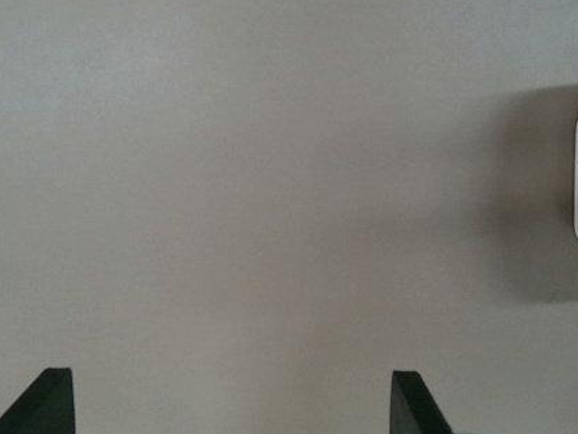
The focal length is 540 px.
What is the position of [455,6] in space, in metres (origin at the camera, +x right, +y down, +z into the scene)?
(0.183, -0.232, 0.591)

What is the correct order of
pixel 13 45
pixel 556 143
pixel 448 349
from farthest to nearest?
1. pixel 448 349
2. pixel 556 143
3. pixel 13 45

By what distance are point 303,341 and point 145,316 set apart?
19.8 cm

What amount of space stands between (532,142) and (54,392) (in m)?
0.612

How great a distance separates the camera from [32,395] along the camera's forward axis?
5.18 inches

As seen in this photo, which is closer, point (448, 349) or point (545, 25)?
point (545, 25)

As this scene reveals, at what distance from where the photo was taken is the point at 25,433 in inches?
4.76

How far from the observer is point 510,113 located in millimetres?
620

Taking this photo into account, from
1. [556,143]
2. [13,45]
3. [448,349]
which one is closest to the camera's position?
[13,45]

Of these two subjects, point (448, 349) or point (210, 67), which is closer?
point (210, 67)

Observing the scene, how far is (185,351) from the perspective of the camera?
67.5 centimetres

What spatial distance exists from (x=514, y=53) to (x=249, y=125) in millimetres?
309

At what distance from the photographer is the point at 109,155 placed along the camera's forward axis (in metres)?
0.618

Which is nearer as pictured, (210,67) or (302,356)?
(210,67)

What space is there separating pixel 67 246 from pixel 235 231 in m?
0.205

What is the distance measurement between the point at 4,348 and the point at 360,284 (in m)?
0.454

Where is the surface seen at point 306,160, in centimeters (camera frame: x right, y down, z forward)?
(1.9, -6.6, 62.5)

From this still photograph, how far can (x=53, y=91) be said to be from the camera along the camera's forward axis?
1.967ft

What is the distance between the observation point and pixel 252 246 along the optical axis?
64.7 cm

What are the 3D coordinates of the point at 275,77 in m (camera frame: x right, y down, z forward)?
(-0.015, -0.158, 0.603)

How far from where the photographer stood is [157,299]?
659 millimetres

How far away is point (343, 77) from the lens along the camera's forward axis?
0.606 meters
